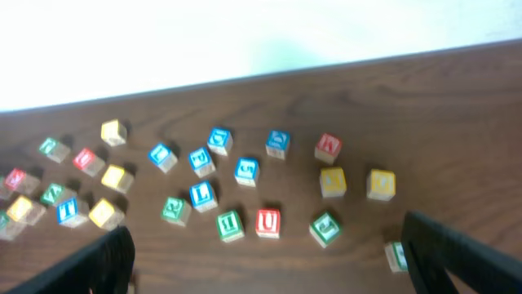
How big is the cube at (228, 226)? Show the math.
Actual size ≈ 3.9 cm
Opposite edges: (224, 213), (234, 240)
Size in the image = √((234 − 224)² + (240 − 213)²) = 29 px
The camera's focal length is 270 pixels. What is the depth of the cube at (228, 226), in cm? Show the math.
Distance = focal length × actual size / size in the image = 270 × 3.9 / 29 = 36.3 cm
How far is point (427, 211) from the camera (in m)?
0.36
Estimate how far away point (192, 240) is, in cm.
38.4
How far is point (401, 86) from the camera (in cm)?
47.1
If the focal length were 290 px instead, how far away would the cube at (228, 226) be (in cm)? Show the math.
Distance = focal length × actual size / size in the image = 290 × 3.9 / 29 = 39.0 cm
